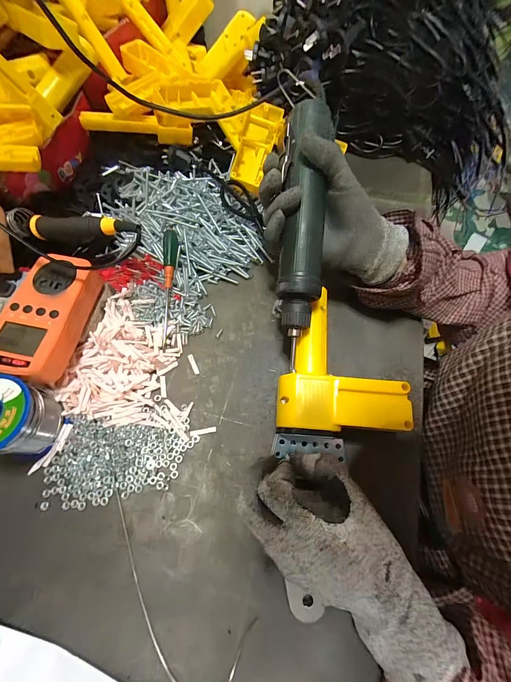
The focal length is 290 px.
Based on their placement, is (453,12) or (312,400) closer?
(312,400)

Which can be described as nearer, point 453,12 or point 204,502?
point 204,502

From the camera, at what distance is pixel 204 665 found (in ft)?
0.729

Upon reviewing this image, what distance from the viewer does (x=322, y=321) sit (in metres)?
0.296

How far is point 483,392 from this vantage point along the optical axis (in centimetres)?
25.2

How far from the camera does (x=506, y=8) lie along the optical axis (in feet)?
2.422

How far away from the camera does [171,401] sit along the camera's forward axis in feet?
1.012

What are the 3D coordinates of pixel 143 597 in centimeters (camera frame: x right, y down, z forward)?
(-9.3, 21.1, 24.3)

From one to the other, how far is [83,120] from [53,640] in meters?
0.554

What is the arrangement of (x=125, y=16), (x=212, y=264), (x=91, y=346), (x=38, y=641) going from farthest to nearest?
(x=125, y=16) > (x=212, y=264) > (x=91, y=346) > (x=38, y=641)

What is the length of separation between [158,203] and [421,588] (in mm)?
454

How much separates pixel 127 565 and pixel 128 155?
0.497 m

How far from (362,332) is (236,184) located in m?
0.255

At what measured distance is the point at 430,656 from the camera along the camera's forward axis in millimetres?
184

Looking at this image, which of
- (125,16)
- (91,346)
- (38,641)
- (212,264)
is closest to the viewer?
(38,641)

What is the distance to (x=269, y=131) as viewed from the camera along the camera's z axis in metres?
0.411

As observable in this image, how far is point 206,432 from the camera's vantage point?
296 mm

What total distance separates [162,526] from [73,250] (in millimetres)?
314

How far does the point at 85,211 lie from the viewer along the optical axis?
0.382m

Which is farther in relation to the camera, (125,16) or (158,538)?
(125,16)

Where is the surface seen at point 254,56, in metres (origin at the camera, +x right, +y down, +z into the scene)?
(-0.001, -0.416, 0.432)

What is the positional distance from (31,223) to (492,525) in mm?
506

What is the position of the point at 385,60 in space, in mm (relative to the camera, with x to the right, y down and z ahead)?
(164, -355, 372)
